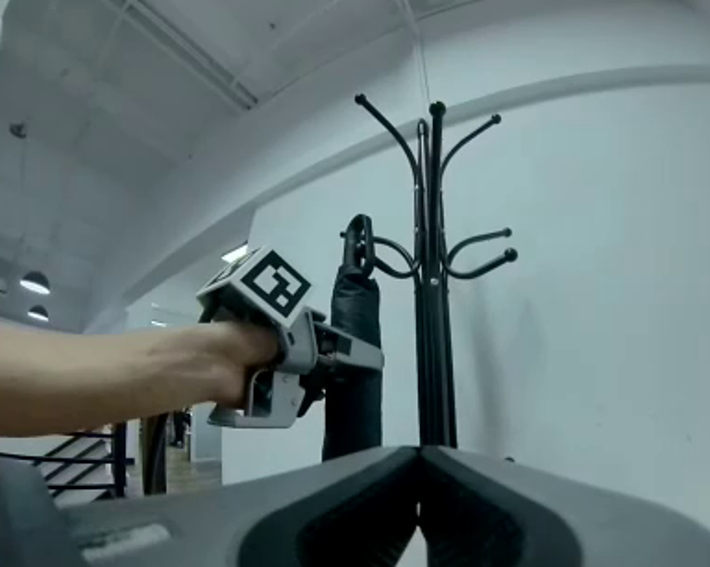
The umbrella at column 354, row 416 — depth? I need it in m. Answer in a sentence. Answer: Seen from the camera, the umbrella at column 354, row 416 lies at a depth of 0.308 m.
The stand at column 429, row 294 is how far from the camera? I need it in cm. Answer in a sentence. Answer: The depth of the stand at column 429, row 294 is 41.0 cm.
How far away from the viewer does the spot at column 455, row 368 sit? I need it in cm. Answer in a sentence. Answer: In camera coordinates, the spot at column 455, row 368 has a depth of 66.4 cm.
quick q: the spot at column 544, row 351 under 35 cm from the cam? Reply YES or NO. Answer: NO.
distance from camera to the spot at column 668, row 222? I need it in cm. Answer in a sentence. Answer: The distance from the camera to the spot at column 668, row 222 is 44.2 cm.
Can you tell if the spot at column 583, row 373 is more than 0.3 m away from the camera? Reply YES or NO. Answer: YES.
